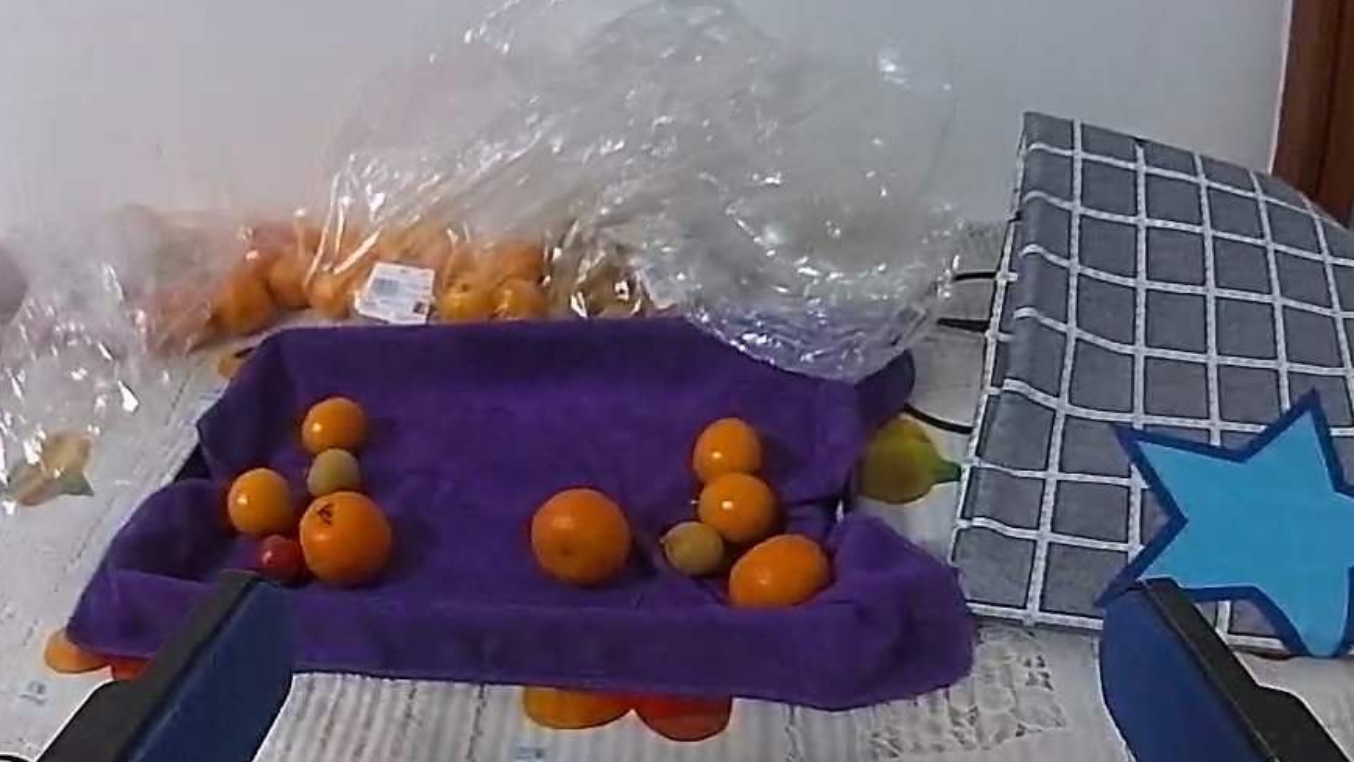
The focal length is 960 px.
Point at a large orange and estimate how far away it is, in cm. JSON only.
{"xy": [580, 536], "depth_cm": 38.3}
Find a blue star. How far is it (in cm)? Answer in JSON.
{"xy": [1272, 522], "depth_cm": 35.6}
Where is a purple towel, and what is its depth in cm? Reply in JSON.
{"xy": [485, 416], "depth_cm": 50.6}
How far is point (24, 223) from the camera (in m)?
0.702
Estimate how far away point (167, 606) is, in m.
0.361
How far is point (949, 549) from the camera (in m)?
0.380
